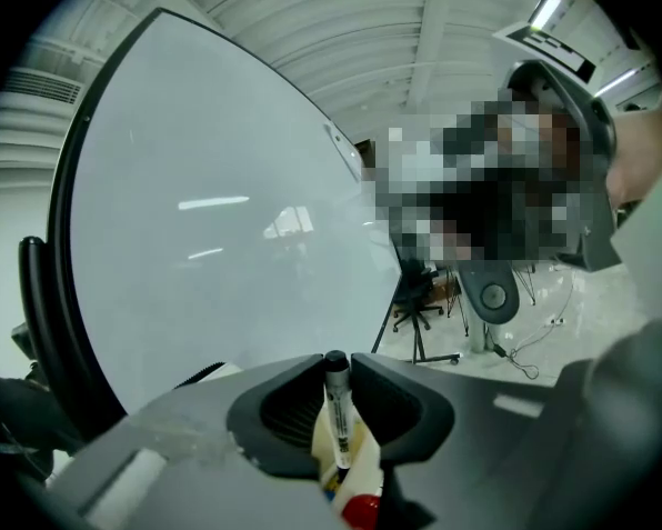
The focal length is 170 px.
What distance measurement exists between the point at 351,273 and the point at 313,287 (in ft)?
0.50

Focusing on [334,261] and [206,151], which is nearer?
[206,151]

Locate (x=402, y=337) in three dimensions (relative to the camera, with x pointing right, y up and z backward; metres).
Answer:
(1.090, -1.098, -2.322)

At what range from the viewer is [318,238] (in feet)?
1.04

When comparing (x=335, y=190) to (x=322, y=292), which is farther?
(x=335, y=190)

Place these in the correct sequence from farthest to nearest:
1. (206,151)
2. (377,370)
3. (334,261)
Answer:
(334,261) → (206,151) → (377,370)

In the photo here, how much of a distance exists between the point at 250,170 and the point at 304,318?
0.23 meters

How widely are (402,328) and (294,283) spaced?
103.41 inches

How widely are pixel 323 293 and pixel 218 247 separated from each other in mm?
187

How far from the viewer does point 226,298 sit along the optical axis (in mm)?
148

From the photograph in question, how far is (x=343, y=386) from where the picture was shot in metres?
0.09

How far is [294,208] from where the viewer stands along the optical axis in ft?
0.91

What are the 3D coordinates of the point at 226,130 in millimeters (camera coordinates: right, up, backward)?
(-147, 190, -176)

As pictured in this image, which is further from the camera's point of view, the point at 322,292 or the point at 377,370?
the point at 322,292

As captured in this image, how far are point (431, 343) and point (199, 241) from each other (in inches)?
114.81

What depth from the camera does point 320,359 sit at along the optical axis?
94 millimetres

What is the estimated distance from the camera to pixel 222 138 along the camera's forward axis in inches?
6.72

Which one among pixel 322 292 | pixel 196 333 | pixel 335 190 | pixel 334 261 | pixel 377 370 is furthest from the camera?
pixel 335 190

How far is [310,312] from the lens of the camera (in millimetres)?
252

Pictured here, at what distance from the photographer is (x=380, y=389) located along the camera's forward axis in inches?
2.66

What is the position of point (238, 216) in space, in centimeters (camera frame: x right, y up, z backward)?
(-11.0, 5.9, -18.1)

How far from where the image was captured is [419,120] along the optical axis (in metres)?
1.73

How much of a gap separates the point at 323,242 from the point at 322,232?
22mm
